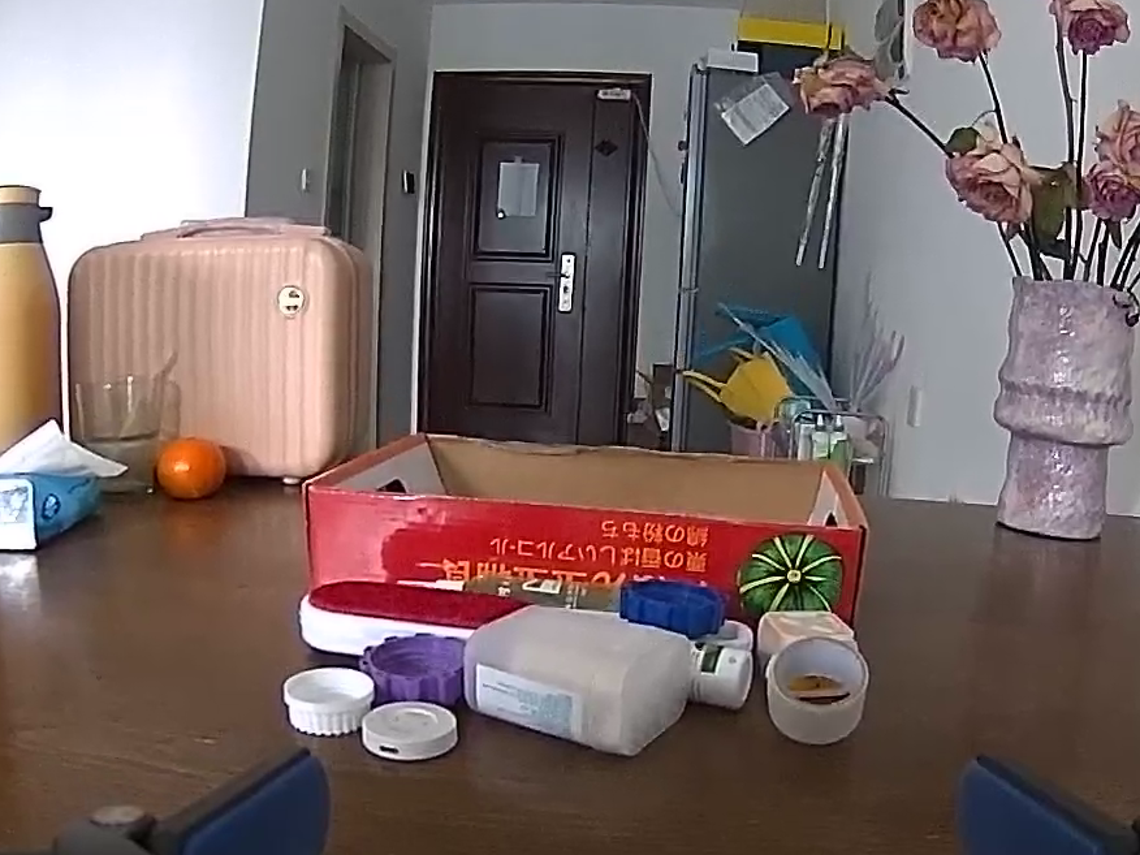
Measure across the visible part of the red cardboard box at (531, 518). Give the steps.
True span ≈ 32.6 cm
Edge pixels: (306, 504), (864, 541)
Span in pixels = √((864 − 306)² + (541 − 504)²) = 559 px
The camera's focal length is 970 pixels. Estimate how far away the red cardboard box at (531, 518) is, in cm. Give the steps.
Distance from the camera = focal length × true span / span in pixels = 970 × 32.6 / 559 = 56.6 cm
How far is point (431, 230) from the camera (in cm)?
499.3
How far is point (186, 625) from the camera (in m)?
0.514
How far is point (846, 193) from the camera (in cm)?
322.2
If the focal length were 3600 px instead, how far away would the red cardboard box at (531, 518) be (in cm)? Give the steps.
Distance from the camera = focal length × true span / span in pixels = 3600 × 32.6 / 559 = 209.9 cm
